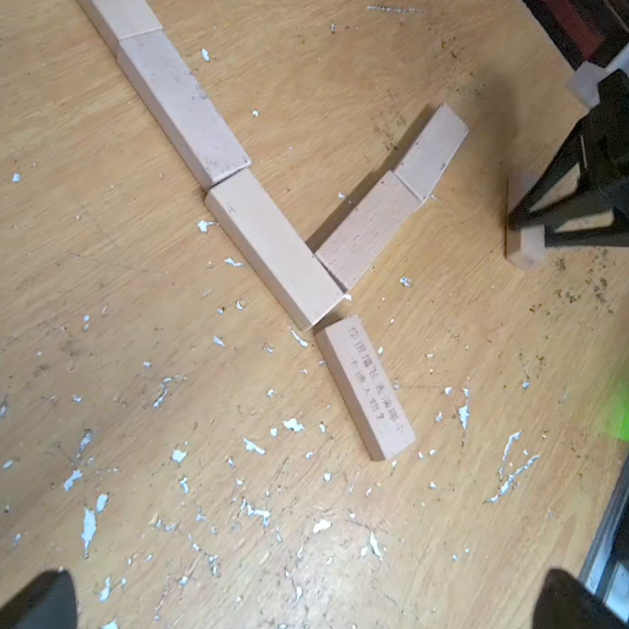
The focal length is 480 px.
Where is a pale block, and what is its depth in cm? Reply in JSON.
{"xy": [271, 243], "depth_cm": 27.0}
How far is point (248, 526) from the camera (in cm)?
23.3
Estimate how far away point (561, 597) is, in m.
0.09
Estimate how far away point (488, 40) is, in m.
0.44
